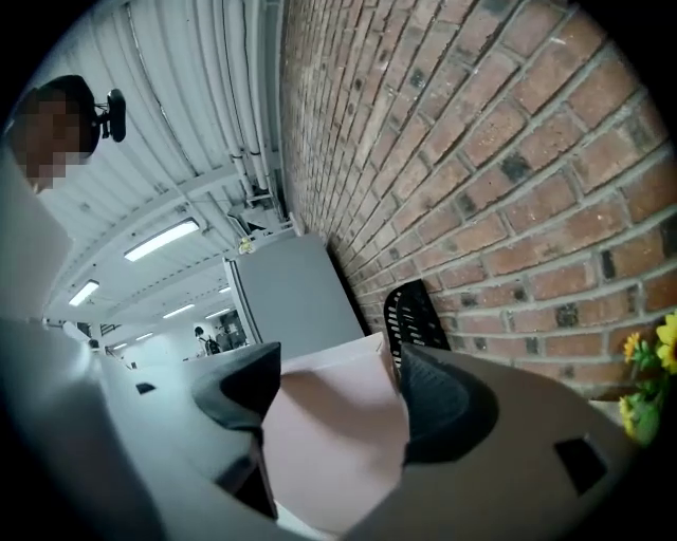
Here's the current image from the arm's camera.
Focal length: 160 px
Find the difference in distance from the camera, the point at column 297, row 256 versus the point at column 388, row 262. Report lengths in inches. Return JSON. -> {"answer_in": 12.9}
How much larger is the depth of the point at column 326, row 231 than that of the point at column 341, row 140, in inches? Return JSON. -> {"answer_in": 20.5}
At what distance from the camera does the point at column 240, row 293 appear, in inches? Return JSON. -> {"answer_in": 28.4}
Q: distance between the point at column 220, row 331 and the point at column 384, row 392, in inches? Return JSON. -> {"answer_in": 198.6}
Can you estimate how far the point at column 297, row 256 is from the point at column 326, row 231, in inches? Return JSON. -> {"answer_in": 10.2}
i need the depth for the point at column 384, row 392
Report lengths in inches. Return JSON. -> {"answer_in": 2.8}
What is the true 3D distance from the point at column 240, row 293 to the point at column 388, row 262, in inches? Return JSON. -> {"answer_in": 27.5}
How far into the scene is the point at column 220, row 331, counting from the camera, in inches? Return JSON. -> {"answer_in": 142.3}
